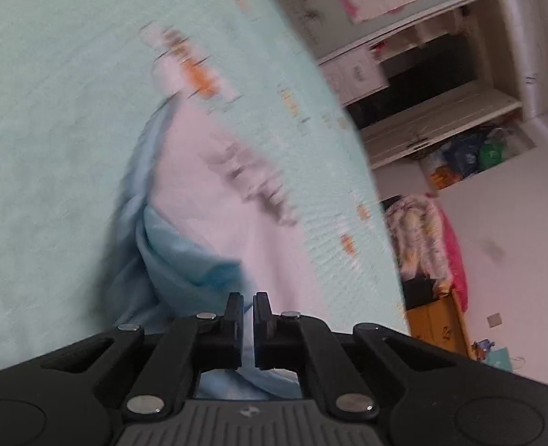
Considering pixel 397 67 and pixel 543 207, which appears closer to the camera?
pixel 543 207

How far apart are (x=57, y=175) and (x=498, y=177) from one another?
114.69 inches

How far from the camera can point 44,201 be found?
0.16 meters

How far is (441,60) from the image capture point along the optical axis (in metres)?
3.93

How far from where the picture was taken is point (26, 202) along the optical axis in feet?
0.49

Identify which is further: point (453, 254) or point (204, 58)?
point (453, 254)

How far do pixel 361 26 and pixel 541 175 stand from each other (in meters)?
1.74

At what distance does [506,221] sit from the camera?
6.983 feet

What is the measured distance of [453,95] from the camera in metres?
2.99

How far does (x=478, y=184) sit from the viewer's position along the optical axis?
2.45m

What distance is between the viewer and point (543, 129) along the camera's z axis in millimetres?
2317

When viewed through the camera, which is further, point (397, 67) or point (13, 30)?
point (397, 67)

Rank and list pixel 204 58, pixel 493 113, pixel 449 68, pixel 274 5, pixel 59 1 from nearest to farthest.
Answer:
pixel 59 1 < pixel 204 58 < pixel 274 5 < pixel 493 113 < pixel 449 68

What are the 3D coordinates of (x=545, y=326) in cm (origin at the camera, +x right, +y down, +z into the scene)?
(162.3, 61.4, 158.6)

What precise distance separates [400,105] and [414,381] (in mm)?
4237

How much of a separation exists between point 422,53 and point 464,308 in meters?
3.59

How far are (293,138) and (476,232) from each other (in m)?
2.11

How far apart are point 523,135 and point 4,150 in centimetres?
329.5

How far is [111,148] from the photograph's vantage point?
226 millimetres

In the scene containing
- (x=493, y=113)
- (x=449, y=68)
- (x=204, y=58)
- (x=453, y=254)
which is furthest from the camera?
(x=449, y=68)

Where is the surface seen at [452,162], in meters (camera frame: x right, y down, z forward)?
(1.515, -0.501, 2.706)

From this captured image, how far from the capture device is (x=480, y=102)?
2565 millimetres

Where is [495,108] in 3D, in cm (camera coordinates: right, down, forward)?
(182.0, -91.1, 237.8)
